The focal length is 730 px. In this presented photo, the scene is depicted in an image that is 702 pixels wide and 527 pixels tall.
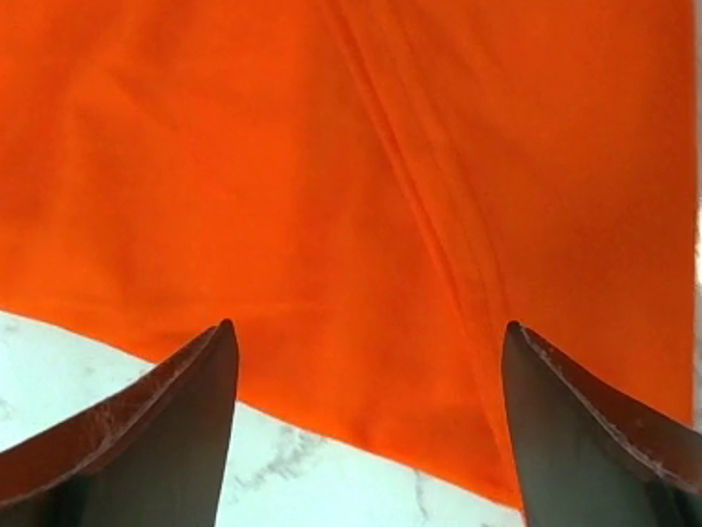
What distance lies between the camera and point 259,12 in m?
0.216

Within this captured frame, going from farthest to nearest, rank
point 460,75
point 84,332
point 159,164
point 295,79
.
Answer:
point 84,332 > point 159,164 > point 295,79 > point 460,75

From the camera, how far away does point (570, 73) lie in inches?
7.34

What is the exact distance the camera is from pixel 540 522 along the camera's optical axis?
0.384 ft

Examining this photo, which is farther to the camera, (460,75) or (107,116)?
(107,116)

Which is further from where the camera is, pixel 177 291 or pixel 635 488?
pixel 177 291

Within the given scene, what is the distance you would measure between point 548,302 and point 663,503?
136 millimetres

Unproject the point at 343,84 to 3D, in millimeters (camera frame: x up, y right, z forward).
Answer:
(53, -2, 213)

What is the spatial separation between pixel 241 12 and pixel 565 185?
10.9 cm

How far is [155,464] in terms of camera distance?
97 millimetres

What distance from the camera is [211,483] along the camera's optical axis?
12.8 centimetres

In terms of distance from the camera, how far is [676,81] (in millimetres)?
179

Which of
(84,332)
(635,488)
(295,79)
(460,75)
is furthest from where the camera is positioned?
(84,332)

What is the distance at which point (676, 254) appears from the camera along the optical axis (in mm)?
187

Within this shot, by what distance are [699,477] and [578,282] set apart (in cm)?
12.6

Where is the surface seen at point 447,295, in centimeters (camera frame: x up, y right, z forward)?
(-0.9, 2.9, 21.6)

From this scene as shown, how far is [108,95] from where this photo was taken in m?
0.239

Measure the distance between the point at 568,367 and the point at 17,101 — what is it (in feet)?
0.711

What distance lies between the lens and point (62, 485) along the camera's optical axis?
0.075m

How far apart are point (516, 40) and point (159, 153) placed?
4.66 inches

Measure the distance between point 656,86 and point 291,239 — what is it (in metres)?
0.114

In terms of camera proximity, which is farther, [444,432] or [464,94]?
[444,432]

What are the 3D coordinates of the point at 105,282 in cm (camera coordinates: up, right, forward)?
(-0.6, -8.5, 25.4)
